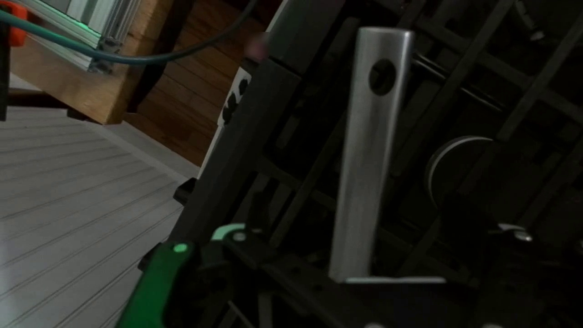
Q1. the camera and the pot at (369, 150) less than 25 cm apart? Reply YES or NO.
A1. YES.

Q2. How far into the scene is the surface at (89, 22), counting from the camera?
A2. Around 32.3 cm.

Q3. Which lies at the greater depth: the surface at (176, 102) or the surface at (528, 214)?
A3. The surface at (176, 102).

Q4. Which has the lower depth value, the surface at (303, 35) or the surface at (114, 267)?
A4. The surface at (303, 35).

